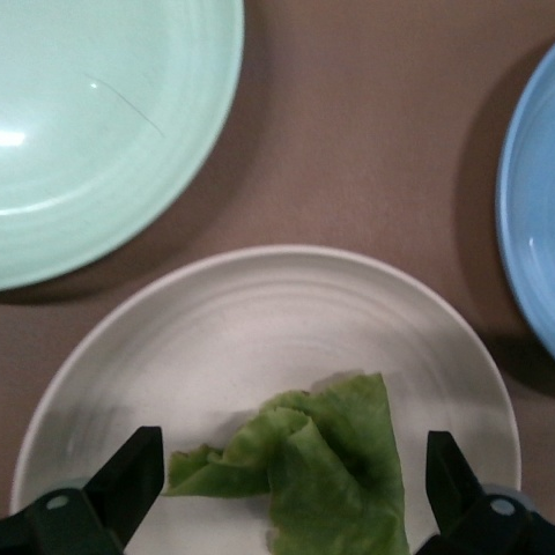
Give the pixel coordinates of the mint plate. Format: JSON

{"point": [78, 127]}

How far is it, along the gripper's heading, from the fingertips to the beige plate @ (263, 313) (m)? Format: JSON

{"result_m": 0.025}

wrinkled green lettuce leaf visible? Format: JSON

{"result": true}

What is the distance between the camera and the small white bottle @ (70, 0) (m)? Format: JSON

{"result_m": null}

